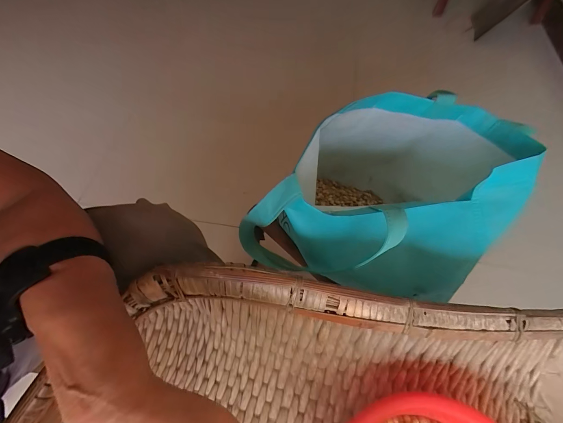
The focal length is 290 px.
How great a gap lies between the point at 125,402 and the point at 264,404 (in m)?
0.21

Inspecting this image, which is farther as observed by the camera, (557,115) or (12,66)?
(557,115)

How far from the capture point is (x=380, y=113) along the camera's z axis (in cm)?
37.5

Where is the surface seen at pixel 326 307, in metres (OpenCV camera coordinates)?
(0.042, 0.089, 0.265)

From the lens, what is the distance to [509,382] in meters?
0.32

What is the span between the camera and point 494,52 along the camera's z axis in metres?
1.30

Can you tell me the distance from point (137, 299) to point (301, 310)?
0.497 ft

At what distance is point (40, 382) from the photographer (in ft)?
0.75

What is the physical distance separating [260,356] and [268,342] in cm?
2.7

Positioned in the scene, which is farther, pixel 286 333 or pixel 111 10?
pixel 111 10

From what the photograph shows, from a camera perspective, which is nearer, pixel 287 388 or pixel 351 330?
pixel 351 330

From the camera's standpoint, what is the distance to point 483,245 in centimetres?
35.8

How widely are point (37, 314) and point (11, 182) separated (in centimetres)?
11.7

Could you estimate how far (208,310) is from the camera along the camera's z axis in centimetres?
32.2

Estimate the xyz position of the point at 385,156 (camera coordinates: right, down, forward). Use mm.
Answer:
(171, -90, 469)

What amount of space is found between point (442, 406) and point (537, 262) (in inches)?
32.31

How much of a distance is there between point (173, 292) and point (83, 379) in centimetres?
9.7

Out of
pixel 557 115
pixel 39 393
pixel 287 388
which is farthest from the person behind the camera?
pixel 557 115

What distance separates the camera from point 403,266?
1.316ft

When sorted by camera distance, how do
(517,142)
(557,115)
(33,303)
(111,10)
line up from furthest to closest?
(557,115) → (111,10) → (517,142) → (33,303)

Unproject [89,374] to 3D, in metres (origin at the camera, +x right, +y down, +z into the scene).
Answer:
(-0.117, 0.099, 0.174)

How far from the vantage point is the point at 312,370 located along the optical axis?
0.32 meters

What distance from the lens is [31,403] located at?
22.5 cm
